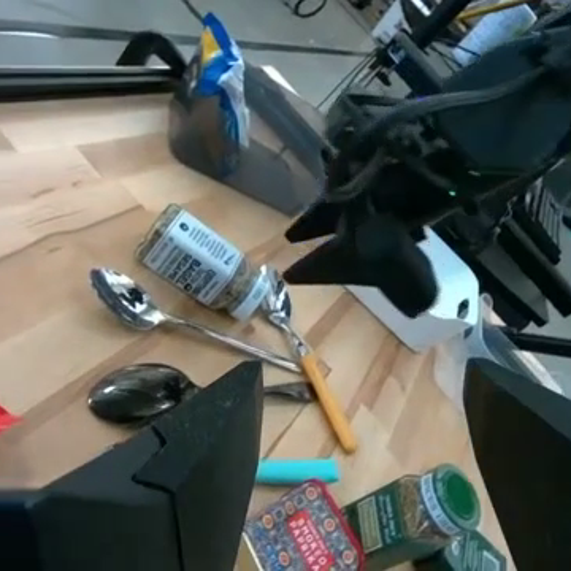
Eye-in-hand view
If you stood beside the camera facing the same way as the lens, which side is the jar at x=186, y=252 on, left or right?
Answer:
Left.
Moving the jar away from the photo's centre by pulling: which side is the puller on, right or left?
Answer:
Left.
